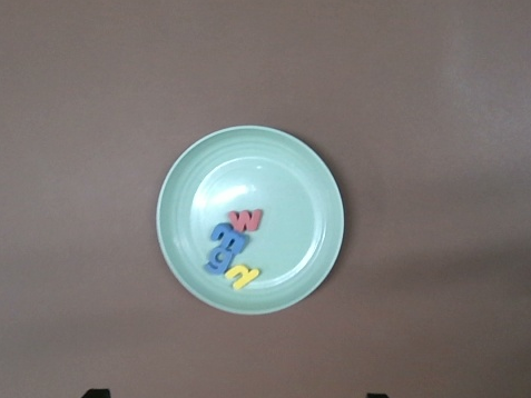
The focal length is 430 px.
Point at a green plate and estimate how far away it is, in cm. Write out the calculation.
Pixel: (291, 197)
Edges: (156, 220), (344, 220)
Size in the image = 344 - 156 = 188 px
True size ≈ 19.9 cm
Depth = focal length * true size / size in the image = 430 * 19.9 / 188 = 45.5 cm
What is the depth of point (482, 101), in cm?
43.6
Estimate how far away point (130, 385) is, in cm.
52.8
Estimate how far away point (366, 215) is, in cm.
46.6
